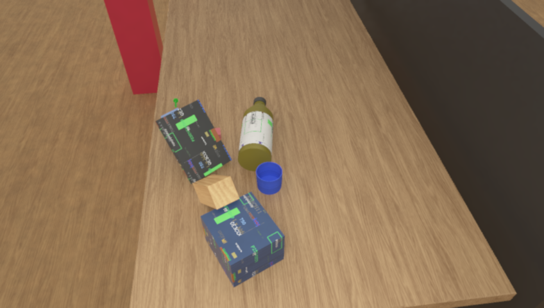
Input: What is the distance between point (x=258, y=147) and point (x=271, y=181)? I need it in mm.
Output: roughly 75mm
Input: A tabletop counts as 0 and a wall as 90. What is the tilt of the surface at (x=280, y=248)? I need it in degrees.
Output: roughly 90°
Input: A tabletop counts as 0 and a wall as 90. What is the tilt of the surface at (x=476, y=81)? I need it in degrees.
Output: roughly 90°
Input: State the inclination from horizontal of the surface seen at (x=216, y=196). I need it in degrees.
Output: roughly 48°
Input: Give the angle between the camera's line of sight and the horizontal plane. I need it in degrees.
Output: roughly 46°
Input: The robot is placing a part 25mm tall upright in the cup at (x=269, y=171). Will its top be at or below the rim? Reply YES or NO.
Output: YES
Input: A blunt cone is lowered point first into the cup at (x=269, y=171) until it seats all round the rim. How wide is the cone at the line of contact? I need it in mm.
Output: roughly 49mm
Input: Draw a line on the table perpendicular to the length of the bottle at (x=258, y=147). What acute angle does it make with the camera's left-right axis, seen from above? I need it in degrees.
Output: roughly 2°
